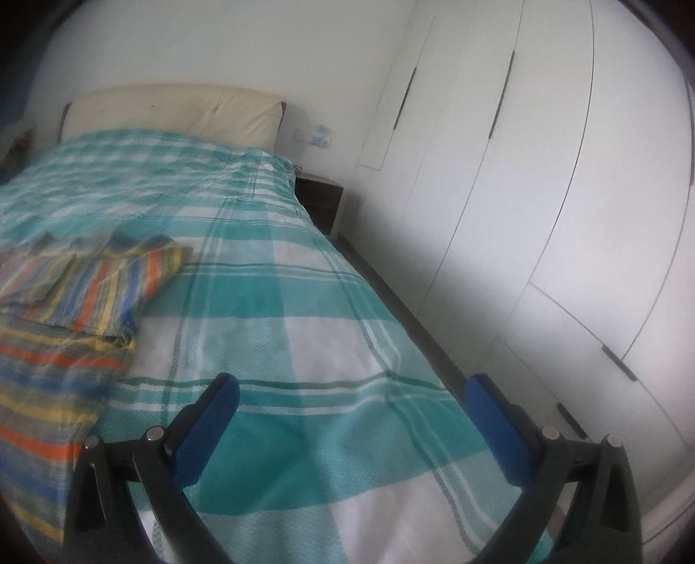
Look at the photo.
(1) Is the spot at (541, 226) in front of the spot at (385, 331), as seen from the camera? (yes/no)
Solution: no
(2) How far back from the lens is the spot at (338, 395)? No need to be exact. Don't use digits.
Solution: nineteen centimetres
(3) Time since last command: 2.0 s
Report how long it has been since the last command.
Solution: 2.0 s
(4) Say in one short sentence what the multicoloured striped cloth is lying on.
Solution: The striped cloth is lying on the bed.
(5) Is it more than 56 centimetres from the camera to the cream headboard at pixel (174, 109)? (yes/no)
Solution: yes
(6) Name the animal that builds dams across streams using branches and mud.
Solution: Beaver
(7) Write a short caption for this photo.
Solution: A bedroom seen from a gripper camera
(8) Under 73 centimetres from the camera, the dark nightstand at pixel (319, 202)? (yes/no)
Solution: no
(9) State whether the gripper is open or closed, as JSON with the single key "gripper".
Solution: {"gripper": "open"}
